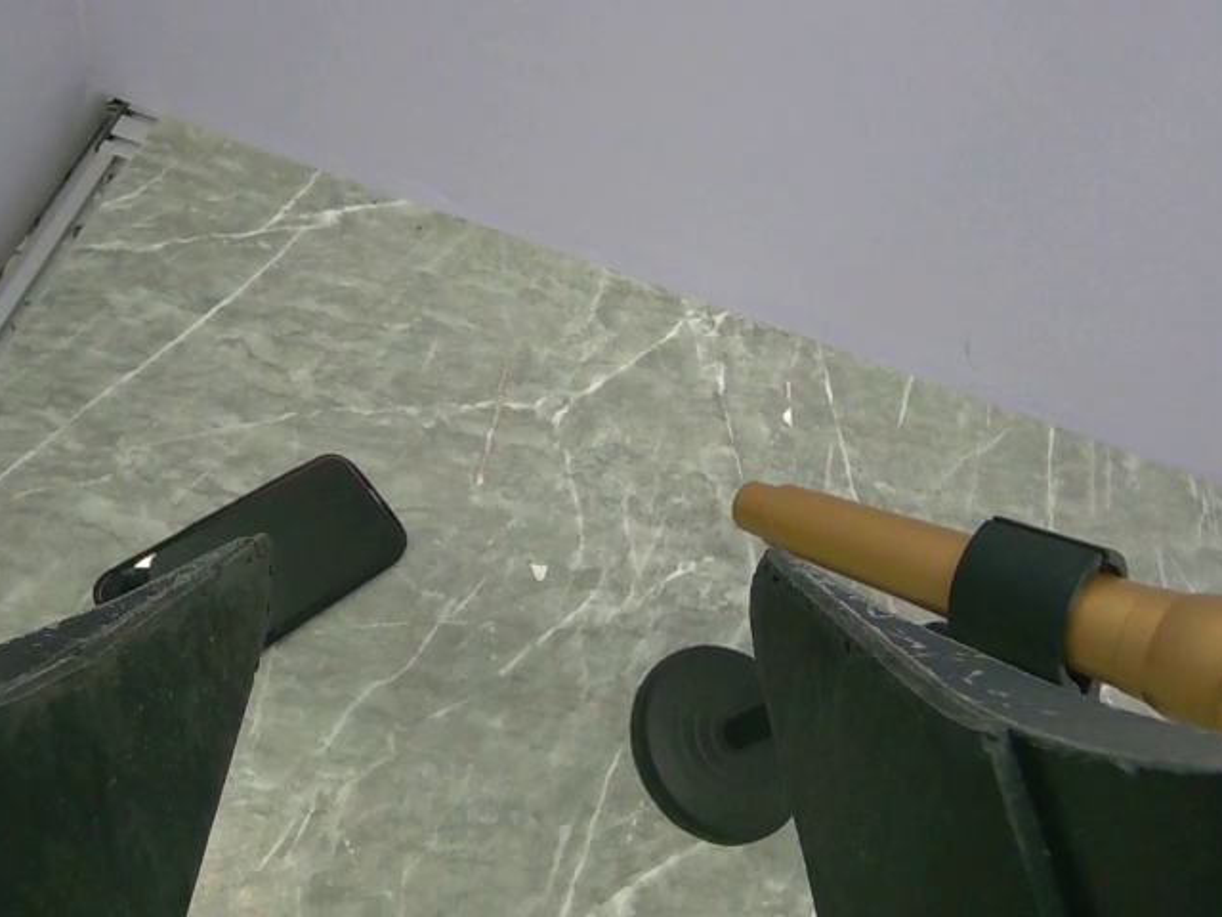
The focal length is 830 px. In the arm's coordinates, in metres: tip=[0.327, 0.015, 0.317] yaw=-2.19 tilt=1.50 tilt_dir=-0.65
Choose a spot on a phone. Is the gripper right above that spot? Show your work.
Phone: at (321, 514)
Spot straight below the gripper: (319, 845)
Offset right in the image ~ -0.027 m
Offset up in the image ~ 0.165 m
Image right, in the arm's axes = (cos(yaw), sin(yaw)) = (cos(-2.19), sin(-2.19)) = (-0.580, -0.814)
Image up, in the arm's axes = (-sin(yaw), cos(yaw)) = (0.814, -0.580)
Move = offset right * image right + offset up * image up = -0.027 * (-0.580, -0.814) + 0.165 * (0.814, -0.580) = (0.150, -0.074) m
Target = tip + move = (0.327, 0.015) + (0.150, -0.074) = (0.477, -0.059) m
Distance to move = sqrt(0.150**2 + (-0.074)**2) = 0.167 m
Lined up (within 0.02 m)? 0.167 >= 0.02, so no
